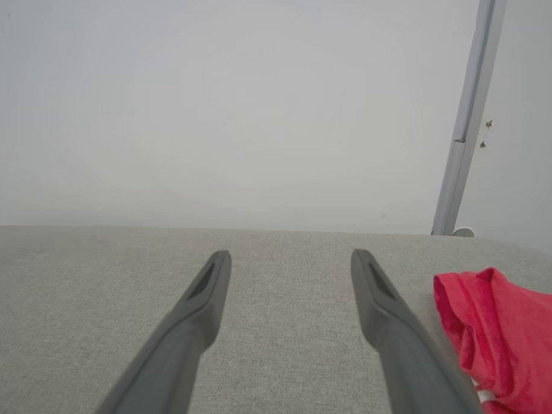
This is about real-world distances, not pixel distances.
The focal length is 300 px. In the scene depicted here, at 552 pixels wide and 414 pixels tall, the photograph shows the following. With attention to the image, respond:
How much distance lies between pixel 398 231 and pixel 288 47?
40.7 cm

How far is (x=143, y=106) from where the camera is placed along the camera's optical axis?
55.3cm

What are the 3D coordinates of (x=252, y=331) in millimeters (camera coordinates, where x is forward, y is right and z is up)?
(266, -21, -112)

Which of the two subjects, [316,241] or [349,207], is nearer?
[316,241]

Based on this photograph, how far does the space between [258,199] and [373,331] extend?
534mm

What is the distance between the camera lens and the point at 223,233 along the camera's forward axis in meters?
0.429

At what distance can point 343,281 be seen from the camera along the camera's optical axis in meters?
0.321

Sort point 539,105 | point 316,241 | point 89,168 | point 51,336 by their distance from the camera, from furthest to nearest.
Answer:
point 89,168, point 539,105, point 316,241, point 51,336

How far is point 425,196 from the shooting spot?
1.849ft

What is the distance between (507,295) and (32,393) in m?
0.384

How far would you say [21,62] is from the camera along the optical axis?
1.769ft

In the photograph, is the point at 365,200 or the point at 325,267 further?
the point at 365,200

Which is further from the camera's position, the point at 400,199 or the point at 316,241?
the point at 400,199

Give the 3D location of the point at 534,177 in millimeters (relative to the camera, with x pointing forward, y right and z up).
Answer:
(548, 502, 57)

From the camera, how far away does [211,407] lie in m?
0.211

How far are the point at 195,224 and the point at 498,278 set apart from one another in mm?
551

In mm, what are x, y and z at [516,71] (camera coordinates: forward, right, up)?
(481, 411, 232)

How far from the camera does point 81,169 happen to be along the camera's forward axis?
2.069ft

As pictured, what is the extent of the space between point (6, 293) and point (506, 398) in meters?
0.480

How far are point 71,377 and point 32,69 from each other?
0.576m

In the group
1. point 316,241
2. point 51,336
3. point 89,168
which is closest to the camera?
point 51,336

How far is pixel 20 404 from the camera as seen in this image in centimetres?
21.9

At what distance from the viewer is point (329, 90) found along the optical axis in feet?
1.649
